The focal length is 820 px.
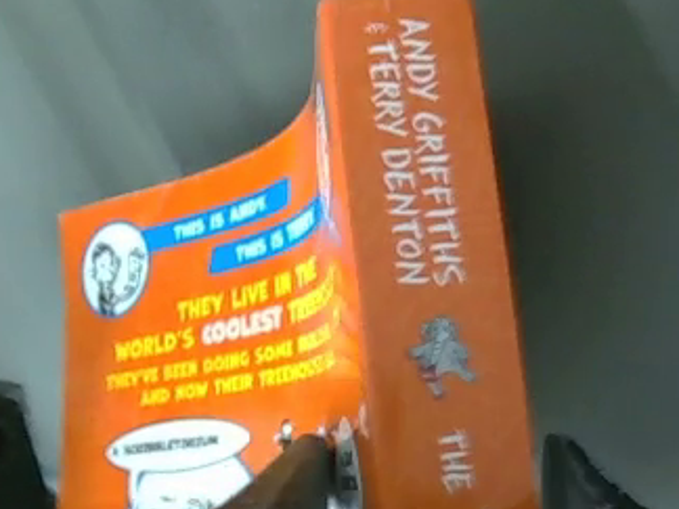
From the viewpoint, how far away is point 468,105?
0.378ft

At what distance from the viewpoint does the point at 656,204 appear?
0.145 metres

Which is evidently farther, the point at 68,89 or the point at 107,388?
the point at 68,89

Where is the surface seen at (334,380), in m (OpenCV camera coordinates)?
(-0.001, 0.020, 0.129)

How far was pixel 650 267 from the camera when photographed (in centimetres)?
15.2

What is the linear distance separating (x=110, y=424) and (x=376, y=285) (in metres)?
0.099

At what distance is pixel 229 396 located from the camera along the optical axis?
0.534 ft

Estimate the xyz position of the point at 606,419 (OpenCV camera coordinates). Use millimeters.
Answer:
(61, 37, 178)

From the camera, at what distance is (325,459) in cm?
13.5

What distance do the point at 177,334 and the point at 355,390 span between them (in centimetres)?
7.3

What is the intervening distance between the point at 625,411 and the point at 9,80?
0.781 feet

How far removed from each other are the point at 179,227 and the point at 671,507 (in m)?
0.126

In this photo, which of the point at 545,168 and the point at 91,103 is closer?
the point at 545,168

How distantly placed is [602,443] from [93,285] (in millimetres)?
122

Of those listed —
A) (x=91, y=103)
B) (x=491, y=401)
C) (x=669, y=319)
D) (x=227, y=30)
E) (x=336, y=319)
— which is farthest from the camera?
(x=91, y=103)

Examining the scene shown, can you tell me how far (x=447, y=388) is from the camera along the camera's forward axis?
0.105m

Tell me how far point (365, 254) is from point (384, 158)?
1.4cm

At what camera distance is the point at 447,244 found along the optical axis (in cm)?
11.0

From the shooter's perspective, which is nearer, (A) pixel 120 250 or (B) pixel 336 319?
(B) pixel 336 319

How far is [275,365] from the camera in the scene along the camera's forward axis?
0.156 metres

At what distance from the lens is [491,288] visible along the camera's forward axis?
0.109 metres

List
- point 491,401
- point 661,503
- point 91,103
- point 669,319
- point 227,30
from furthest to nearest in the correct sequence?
point 91,103
point 227,30
point 661,503
point 669,319
point 491,401

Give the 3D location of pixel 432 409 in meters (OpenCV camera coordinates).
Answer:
(0.012, 0.020, 0.104)
